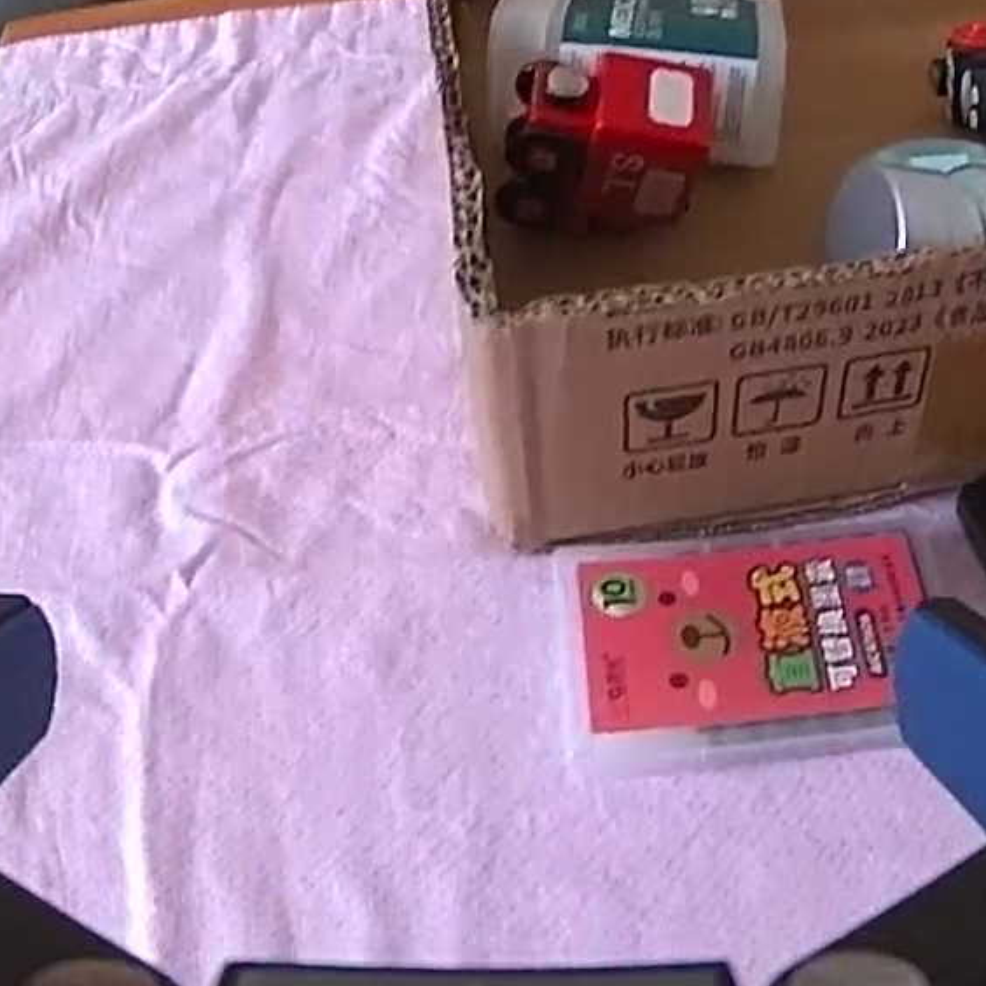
Prompt: If the image were cropped to keep only x >= width / 2, would the part of the pink cloth seen at (173, 368) be cut out? Answer in JSON.
Response: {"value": "yes"}

Prompt: Suppose the image were accidentally flipped top-to-bottom. On which side of centre would the cardboard box seen at (679, 376) then be, right or left? Answer in JSON.
Response: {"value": "right"}

